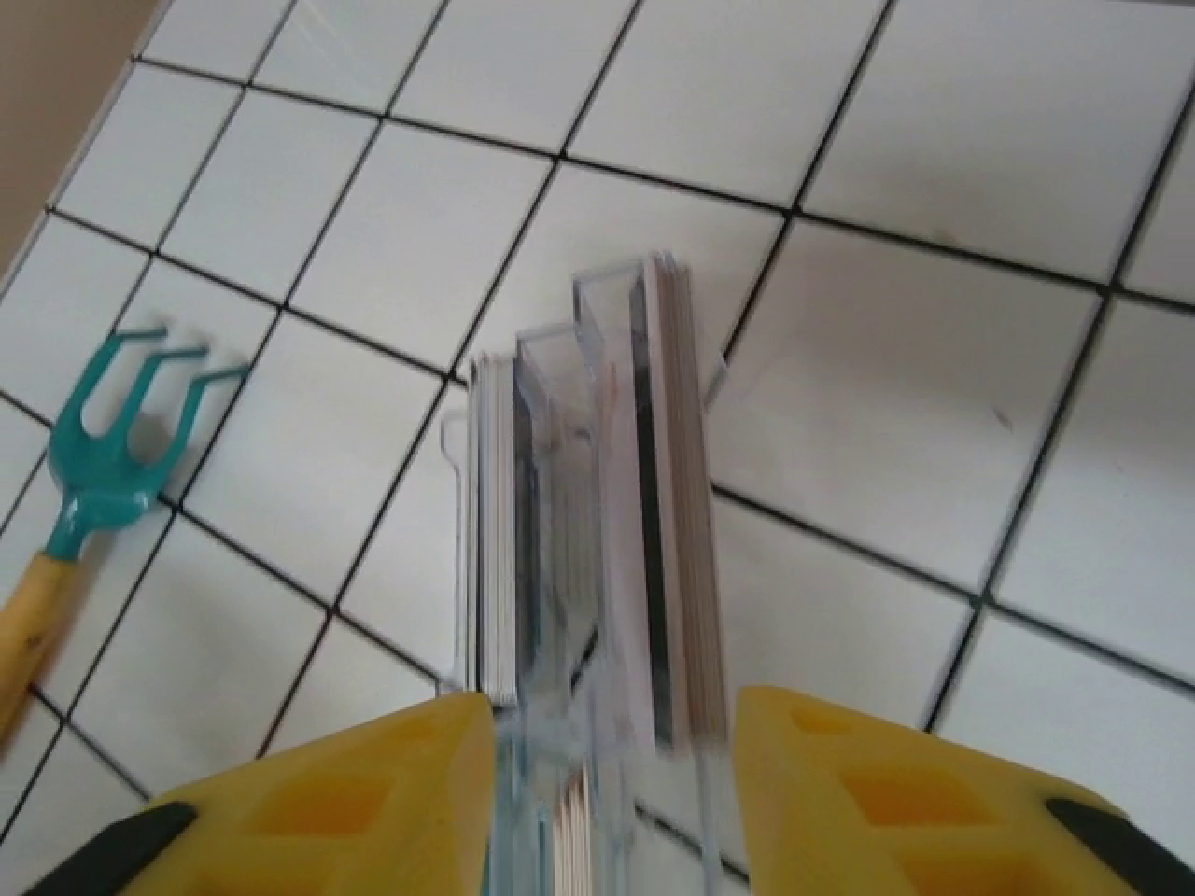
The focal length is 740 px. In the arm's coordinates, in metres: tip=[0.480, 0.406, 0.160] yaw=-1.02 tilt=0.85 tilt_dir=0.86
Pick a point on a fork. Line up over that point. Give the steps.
Fork: at (103, 469)
Going straight down, the gripper lands at: (664, 724)
Offset right in the picture ≈ -0.269 m
Offset up in the picture ≈ 0.102 m
Picture right, in the arm's axes = (cos(yaw), sin(yaw)) = (cos(-1.02), sin(-1.02)) = (0.523, -0.852)
Picture up, in the arm's axes = (-sin(yaw), cos(yaw)) = (0.852, 0.523)
Move = offset right * picture right + offset up * picture up = -0.269 * (0.523, -0.852) + 0.102 * (0.852, 0.523) = (-0.054, 0.283) m
Goal = tip + move = (0.480, 0.406) + (-0.054, 0.283) = (0.426, 0.689) m
Length of the move = sqrt((-0.054)^2 + 0.283^2) = 0.288 m
Lined up to begin with (within 0.02 m)? 0.288 >= 0.02, so no
